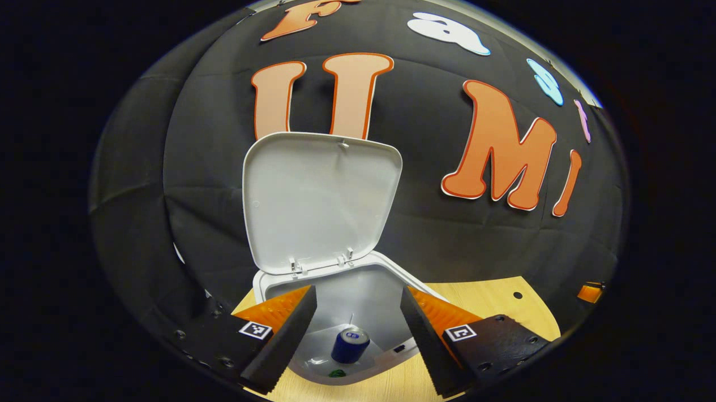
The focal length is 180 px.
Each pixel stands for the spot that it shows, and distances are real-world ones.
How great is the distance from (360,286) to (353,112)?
39.0 cm

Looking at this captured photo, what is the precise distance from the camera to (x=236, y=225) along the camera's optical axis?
0.46 m

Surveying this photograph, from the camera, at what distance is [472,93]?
253mm

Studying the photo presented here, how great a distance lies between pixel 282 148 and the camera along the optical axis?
0.500 ft

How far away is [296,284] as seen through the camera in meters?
0.24

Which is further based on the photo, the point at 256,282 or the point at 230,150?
the point at 230,150

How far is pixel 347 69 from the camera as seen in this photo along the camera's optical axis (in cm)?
25.5

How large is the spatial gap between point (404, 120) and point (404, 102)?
4.2cm

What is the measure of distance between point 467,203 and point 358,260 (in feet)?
0.97

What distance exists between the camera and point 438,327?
0.07m

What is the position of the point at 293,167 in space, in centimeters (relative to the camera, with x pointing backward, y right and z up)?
(-16.9, -6.4, 3.9)

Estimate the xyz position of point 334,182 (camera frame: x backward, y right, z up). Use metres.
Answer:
(-0.208, -0.027, 0.024)

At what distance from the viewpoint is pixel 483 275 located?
0.54m

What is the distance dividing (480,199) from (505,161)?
0.13 metres

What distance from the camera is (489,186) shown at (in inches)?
13.78

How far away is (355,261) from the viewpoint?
294 mm

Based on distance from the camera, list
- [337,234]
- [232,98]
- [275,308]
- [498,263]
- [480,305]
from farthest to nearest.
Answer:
[498,263] → [480,305] → [232,98] → [337,234] → [275,308]

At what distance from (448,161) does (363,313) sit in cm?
43.6

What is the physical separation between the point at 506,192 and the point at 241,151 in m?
0.69

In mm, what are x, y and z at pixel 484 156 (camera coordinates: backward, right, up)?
(-314, 274, 112)

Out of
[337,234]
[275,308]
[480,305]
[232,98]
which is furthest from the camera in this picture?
[480,305]

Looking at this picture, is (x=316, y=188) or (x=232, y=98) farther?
(x=232, y=98)

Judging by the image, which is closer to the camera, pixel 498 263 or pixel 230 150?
pixel 230 150
